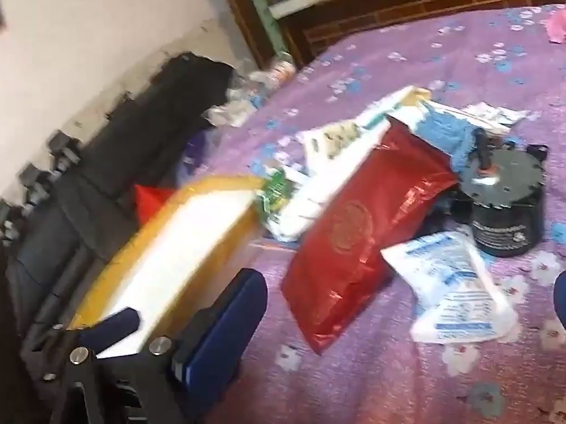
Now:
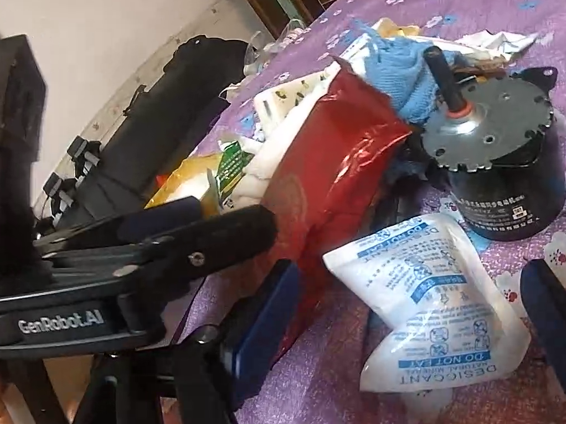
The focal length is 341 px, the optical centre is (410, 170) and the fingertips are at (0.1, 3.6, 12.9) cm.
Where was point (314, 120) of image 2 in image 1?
[373, 164]
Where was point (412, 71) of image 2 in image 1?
[456, 139]
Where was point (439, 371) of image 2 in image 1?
[461, 333]
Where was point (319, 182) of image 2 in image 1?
[384, 209]
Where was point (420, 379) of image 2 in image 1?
[449, 336]
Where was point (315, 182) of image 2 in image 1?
[380, 209]
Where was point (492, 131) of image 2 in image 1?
[507, 184]
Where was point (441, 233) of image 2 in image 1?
[462, 245]
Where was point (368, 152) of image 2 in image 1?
[427, 191]
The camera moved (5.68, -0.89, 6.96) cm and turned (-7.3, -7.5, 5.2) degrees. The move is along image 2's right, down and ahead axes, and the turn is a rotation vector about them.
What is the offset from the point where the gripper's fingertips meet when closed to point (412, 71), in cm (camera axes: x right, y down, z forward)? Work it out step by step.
Match in image 1: (456, 139)
Lens distortion: small
Without the rotation = (456, 139) rotated by (7.3, 7.5, -5.2) degrees = (499, 87)
Shift in x = 499 - 412 = 87 px
Pixels from centre = 499 - 410 = 89 px
Depth = (focal length * move right - pixels from centre * move ahead) / shift = (341 * 5.68 - 89 * 6.96) / 87 = (1936.88 - 619.44) / 87 = 1317.44 / 87 = 15.1 cm
Right of the camera = (x - centre x) * depth / focal length = (412 - 410) * 15.1 / 341 = 0.1 cm
Down from the camera = (y - centre y) * depth / focal length = (71 - 170) * 15.1 / 341 = -4.4 cm
From the fingertips = (right, down, depth) - fingertips = (0.1, -4.4, 15.1) - (0.1, 3.6, 12.9) = (0.0, -8.0, 2.2) cm
Would closing now pinch that exact spot? no
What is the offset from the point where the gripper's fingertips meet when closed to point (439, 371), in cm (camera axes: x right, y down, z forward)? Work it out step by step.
Match in image 1: (461, 333)
Lens distortion: too large to triangulate
Depth by eye ≈ 11.0 cm
Right of the camera ≈ 1.1 cm
Down from the camera ≈ 7.4 cm
From the fingertips = (right, down, depth) - fingertips = (1.1, 7.4, 11.0) - (0.1, 3.6, 12.9) = (1.0, 3.8, -1.9) cm
Would closing now pinch that exact spot? no
